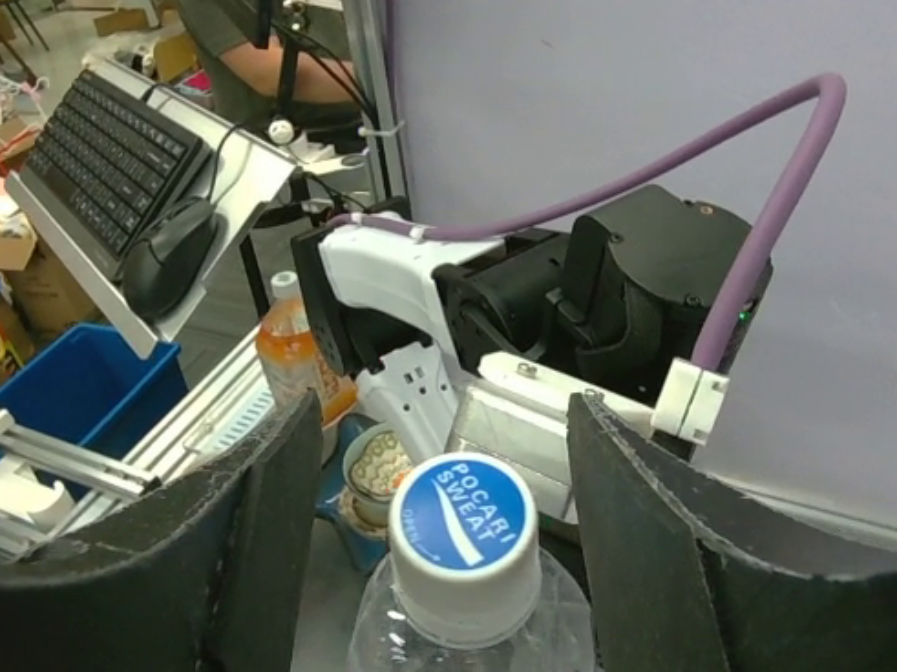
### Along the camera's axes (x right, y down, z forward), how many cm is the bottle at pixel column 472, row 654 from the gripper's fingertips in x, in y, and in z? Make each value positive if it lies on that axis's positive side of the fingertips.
(0.6, 5.3, 0.4)

